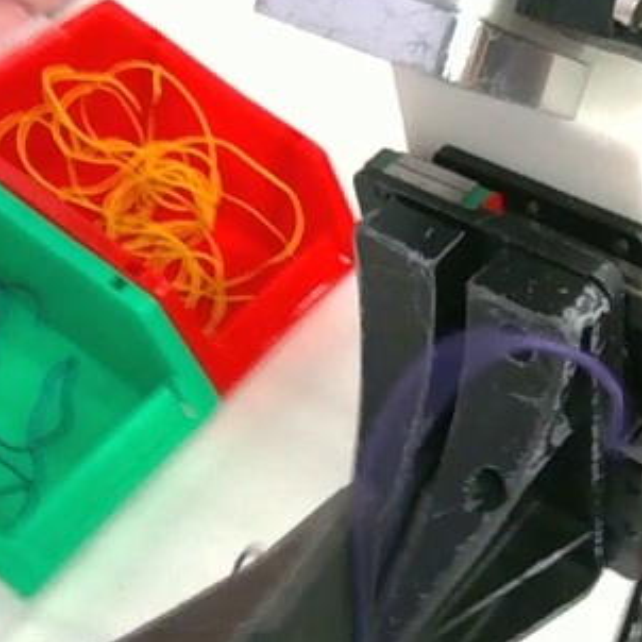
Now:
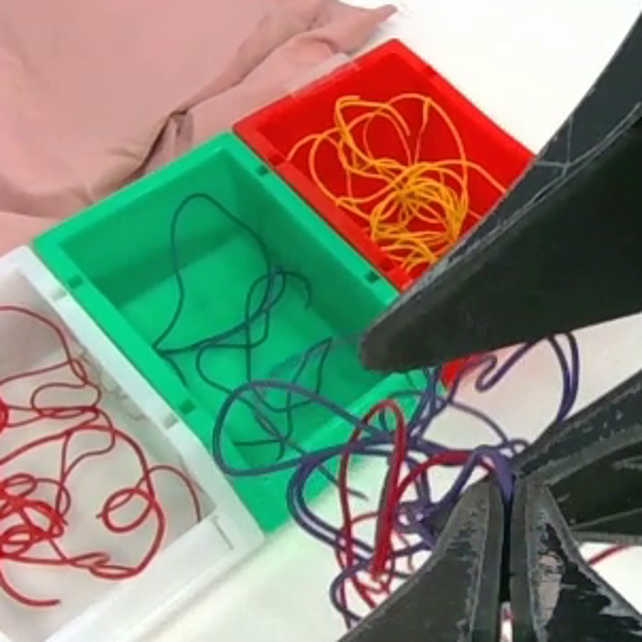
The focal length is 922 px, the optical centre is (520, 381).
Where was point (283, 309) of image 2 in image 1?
[8, 327]
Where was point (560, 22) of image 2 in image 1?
out of view
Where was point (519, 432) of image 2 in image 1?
[310, 436]
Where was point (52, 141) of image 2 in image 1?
out of view
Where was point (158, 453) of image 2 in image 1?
out of view
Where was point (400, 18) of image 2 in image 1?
out of view
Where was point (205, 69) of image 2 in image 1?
out of view
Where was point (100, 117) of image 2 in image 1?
out of view
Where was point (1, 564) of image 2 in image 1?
out of view
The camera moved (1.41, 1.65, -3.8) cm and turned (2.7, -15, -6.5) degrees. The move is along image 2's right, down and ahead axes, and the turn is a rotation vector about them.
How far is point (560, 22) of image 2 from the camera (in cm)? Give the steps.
In image 1: out of view, so can't triangulate
Depth by eye ≈ 68.7 cm
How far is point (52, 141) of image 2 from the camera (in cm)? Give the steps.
In image 1: out of view, so can't triangulate
Depth by eye ≈ 54.4 cm
